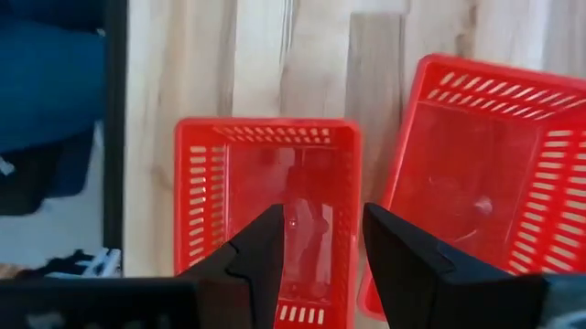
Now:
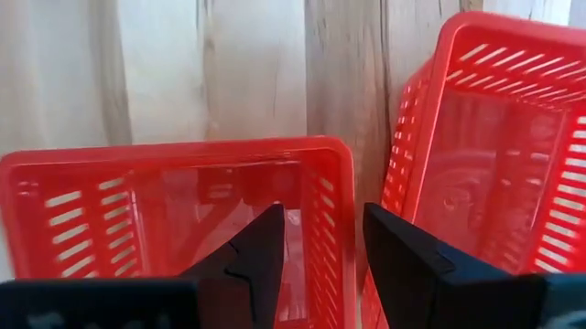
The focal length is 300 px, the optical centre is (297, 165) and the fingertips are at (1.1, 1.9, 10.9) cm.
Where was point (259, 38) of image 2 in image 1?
[318, 68]
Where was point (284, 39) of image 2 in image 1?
[333, 69]
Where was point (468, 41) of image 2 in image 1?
[438, 73]
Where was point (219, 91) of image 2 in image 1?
[288, 100]
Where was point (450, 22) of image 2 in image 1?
[421, 58]
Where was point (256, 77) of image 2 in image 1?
[313, 92]
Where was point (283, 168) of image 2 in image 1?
[320, 151]
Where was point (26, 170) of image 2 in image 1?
[185, 129]
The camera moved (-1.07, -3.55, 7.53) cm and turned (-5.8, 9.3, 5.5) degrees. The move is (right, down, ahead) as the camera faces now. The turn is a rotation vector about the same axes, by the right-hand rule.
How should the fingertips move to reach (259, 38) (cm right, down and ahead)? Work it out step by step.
Match in image 1: (318, 68)
Lens distortion: small
Without the rotation = (318, 68) rotated by (5.8, -9.3, -5.5) degrees = (258, 33)
Disparity in y = 33 - 38 = -5 px, too small to triangulate
Estimated depth ≈ 14.6 cm
Right of the camera = (x - centre x) * depth / focal length = (259 - 297) * 14.6 / 300 = -1.8 cm
Down from the camera = (y - centre y) * depth / focal length = (38 - 165) * 14.6 / 300 = -6.2 cm
From the fingertips = (right, down, depth) - fingertips = (-1.8, -6.2, 14.6) - (1.1, 1.9, 10.9) = (-2.9, -8.1, 3.7) cm
Between the fingers? no
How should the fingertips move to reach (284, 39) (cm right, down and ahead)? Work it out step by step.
Match in image 1: (333, 69)
Lens distortion: small, but the point shifts too little to triangulate reliably
Estimated depth ≈ 14.6 cm
Right of the camera = (x - centre x) * depth / focal length = (284 - 297) * 14.6 / 300 = -0.6 cm
Down from the camera = (y - centre y) * depth / focal length = (39 - 165) * 14.6 / 300 = -6.1 cm
From the fingertips = (right, down, depth) - fingertips = (-0.6, -6.1, 14.6) - (1.1, 1.9, 10.9) = (-1.7, -8.0, 3.7) cm
Between the fingers? no
